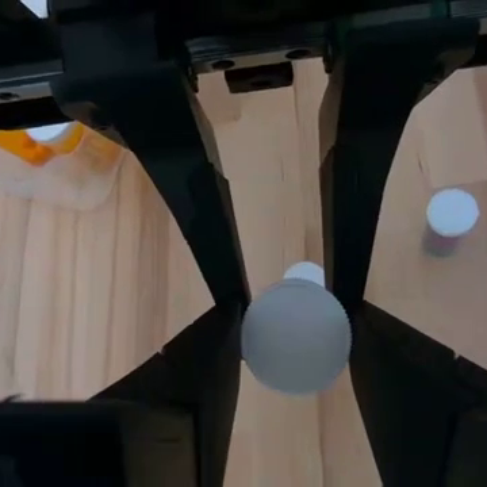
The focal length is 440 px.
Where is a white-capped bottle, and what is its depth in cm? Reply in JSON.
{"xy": [296, 336], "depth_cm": 10.1}
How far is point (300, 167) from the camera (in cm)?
34.0
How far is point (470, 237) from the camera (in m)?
0.293
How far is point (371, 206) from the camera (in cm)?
10.4
